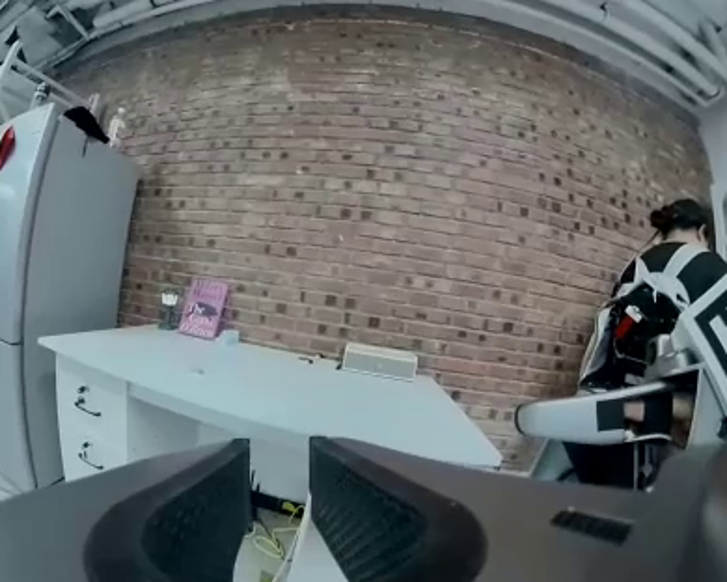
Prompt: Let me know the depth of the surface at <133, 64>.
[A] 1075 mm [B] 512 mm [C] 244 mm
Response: A

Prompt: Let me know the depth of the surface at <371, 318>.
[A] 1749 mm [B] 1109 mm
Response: B

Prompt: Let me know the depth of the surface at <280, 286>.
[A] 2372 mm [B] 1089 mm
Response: B

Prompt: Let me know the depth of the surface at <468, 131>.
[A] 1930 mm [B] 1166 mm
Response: B

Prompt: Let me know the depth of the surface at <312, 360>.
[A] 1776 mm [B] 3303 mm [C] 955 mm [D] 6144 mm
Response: C

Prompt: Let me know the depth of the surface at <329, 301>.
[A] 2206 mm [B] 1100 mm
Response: B

